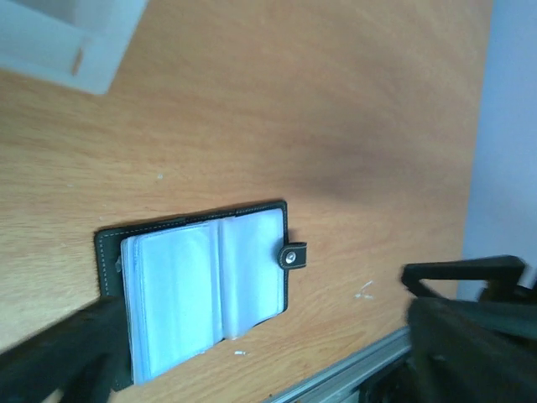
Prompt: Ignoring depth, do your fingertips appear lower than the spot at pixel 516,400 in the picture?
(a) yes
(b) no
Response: b

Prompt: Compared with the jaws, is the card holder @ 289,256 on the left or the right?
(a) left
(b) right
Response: b

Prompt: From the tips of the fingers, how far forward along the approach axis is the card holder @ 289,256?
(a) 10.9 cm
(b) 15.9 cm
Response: b

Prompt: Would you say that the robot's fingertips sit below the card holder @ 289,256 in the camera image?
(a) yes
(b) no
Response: a

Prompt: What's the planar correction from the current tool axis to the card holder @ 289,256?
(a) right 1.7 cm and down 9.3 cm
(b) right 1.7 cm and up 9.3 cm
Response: a

